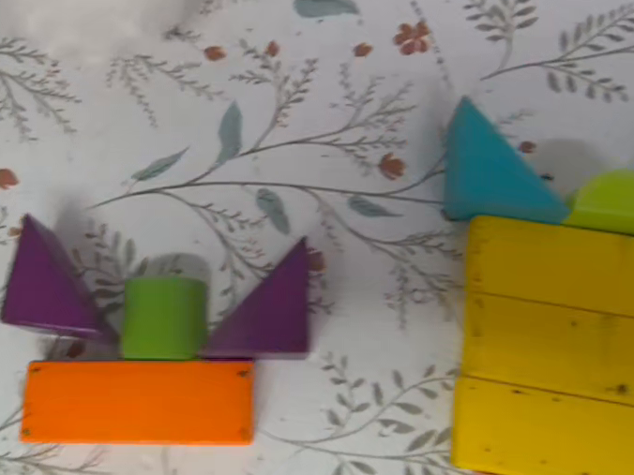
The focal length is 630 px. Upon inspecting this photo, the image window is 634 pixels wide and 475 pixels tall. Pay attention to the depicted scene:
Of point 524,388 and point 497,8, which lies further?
point 497,8

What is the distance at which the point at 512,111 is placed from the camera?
28.8 cm

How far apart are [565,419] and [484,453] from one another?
0.032 meters

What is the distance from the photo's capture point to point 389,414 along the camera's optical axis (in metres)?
0.256

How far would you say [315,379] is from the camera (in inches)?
10.17

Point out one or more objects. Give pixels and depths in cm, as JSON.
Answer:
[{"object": "lime half-round", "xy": [622, 202], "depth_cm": 24.7}, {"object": "green cylinder", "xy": [161, 318], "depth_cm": 24.6}, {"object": "short orange bar", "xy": [139, 402], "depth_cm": 24.0}]

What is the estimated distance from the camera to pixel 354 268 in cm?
27.0

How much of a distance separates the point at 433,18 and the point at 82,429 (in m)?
0.228

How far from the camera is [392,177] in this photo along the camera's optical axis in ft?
0.917

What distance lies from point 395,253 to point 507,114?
0.257 feet

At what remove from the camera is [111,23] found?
0.764ft

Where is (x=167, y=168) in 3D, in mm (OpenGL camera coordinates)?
(-69, 30, -279)

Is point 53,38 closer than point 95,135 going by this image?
Yes

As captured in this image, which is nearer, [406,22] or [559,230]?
[559,230]

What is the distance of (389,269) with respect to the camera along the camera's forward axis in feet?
0.885

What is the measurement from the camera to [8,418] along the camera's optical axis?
251 millimetres

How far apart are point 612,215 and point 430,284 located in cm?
7.1

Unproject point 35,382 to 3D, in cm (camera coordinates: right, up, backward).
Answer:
(-11.2, -5.3, -24.1)
